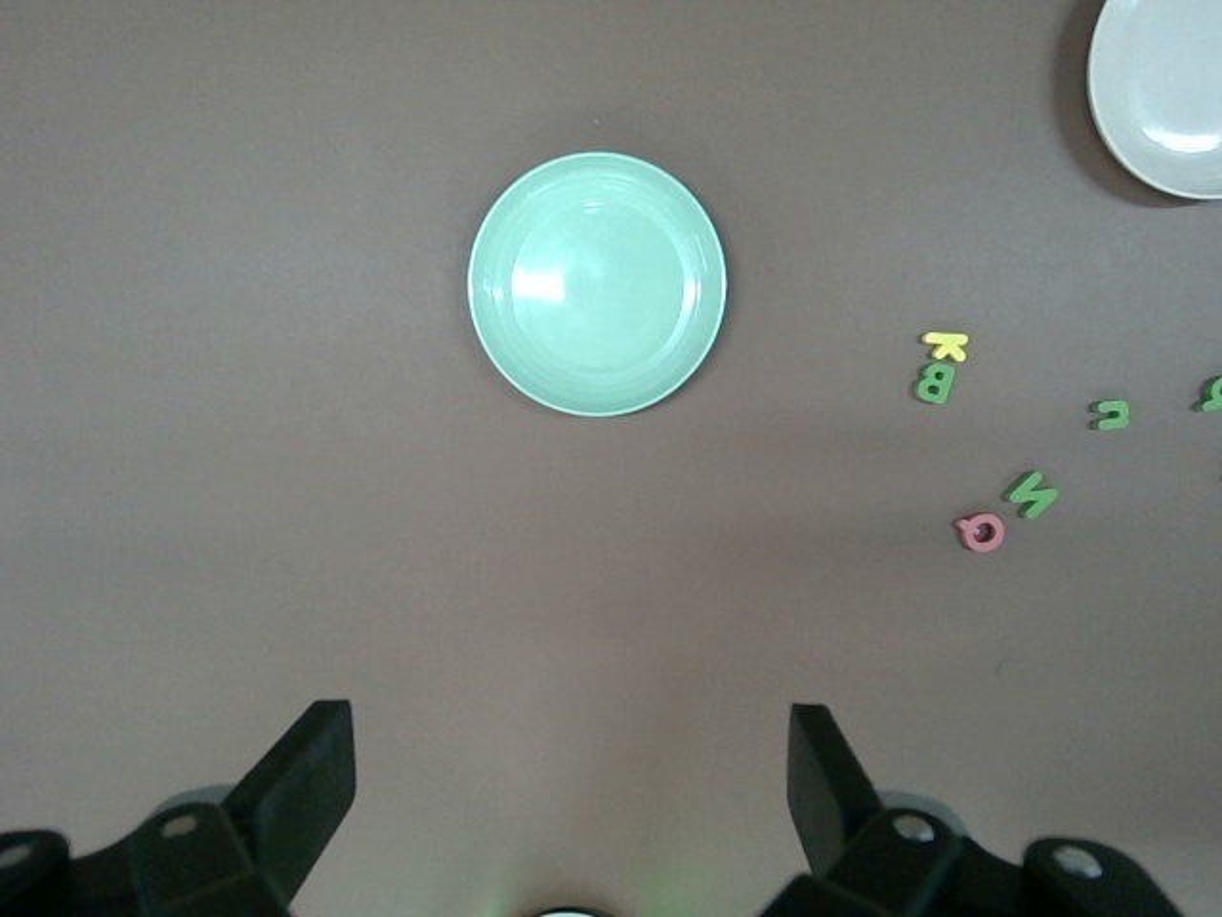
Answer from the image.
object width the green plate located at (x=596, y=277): 19.7 cm
